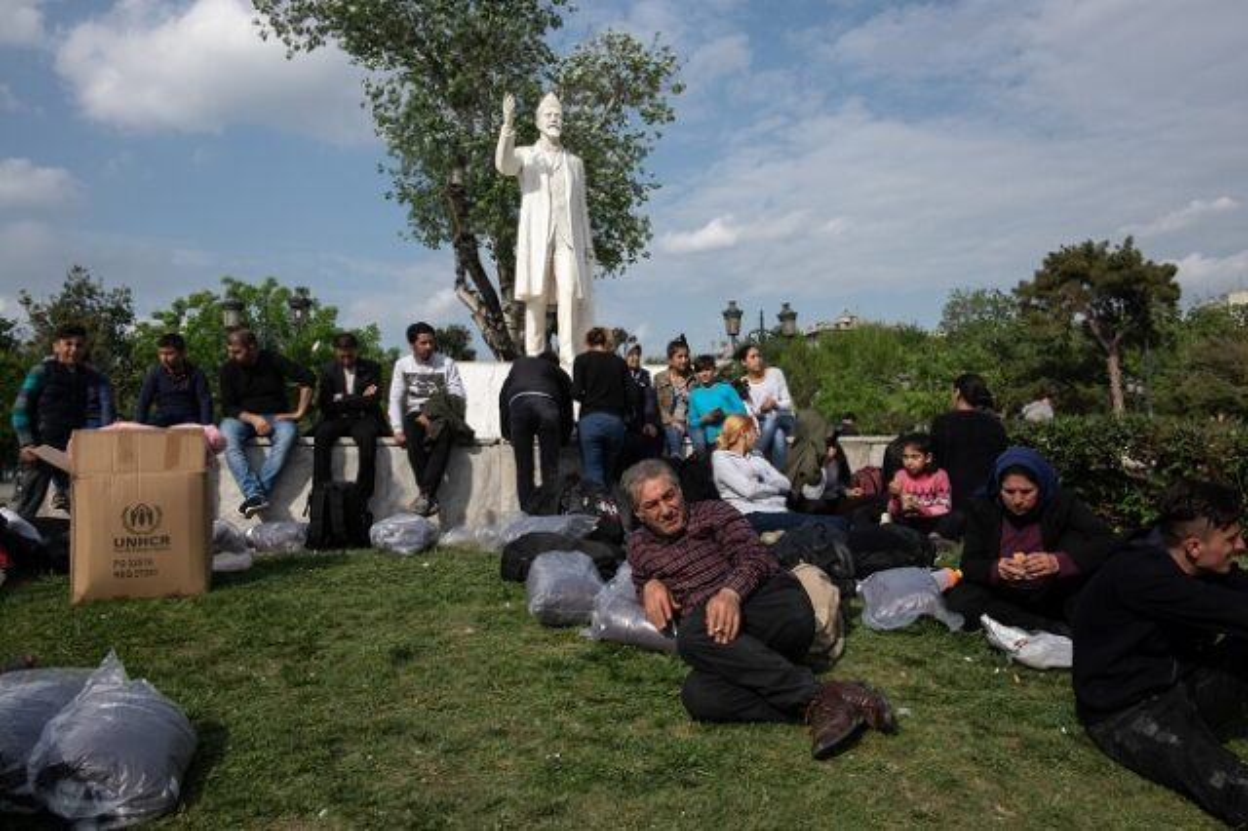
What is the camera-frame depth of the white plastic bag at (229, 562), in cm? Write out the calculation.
Edges: (211, 562), (252, 561)
Actual size parallel to the image plane ≈ 27.5 cm
Size in the image = √((252 - 211)² + (562 - 561)²) = 41 px
Focal length ≈ 1030 px
Depth = focal length · actual size / size in the image = 1030 · 27.5 / 41 = 690.9 cm
